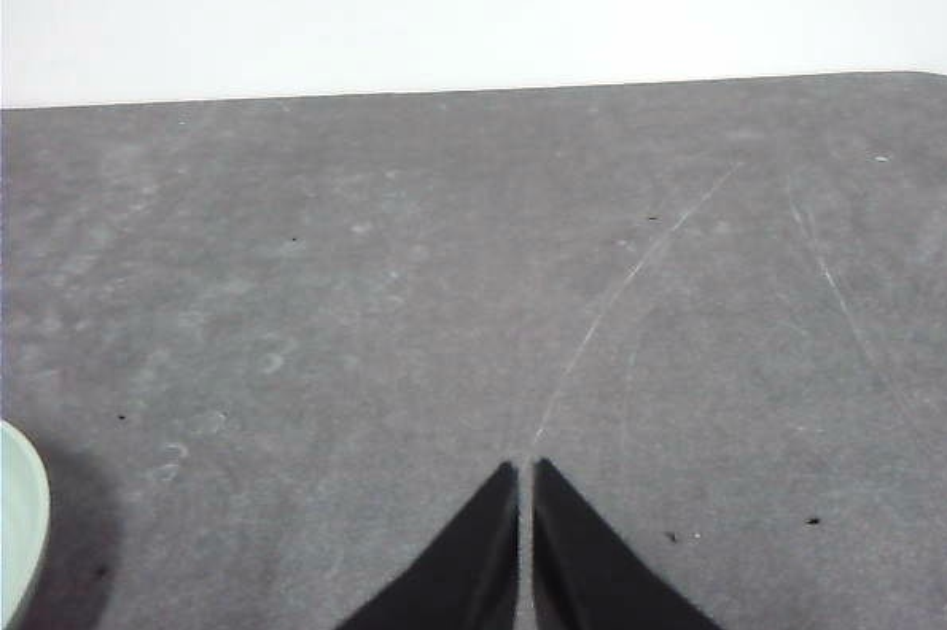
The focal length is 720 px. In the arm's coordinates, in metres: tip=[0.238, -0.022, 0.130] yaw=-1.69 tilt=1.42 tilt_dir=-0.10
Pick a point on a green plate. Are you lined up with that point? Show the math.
Green plate: at (18, 546)
Where the gripper would land if it went straight down: below the picture
Offset right in the picture ≈ -0.178 m
Offset up in the picture ≈ 0.078 m
Picture right, in the arm's axes = (cos(yaw), sin(yaw)) = (cos(-1.69), sin(-1.69)) = (-0.119, -0.993)
Picture up, in the arm's axes = (-sin(yaw), cos(yaw)) = (0.993, -0.119)
Move = offset right × picture right + offset up × picture up = -0.178 × (-0.119, -0.993) + 0.078 × (0.993, -0.119) = (0.099, 0.167) m
New position = tip + move = (0.238, -0.022) + (0.099, 0.167) = (0.337, 0.145) m
Distance to move = √(0.099² + 0.167²) = 0.194 m
Lined up (within 0.02 m)? 0.194 ≥ 0.02, so no
